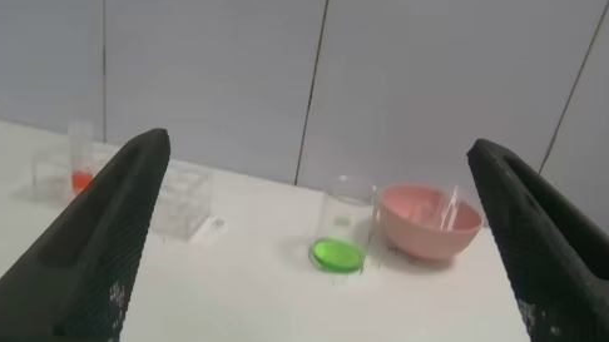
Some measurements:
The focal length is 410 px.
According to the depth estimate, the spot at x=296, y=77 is 698mm from the camera.
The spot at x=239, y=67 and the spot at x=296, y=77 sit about 102mm from each other.
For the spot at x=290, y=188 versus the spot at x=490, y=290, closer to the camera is the spot at x=490, y=290.
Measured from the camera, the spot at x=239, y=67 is 707mm away.
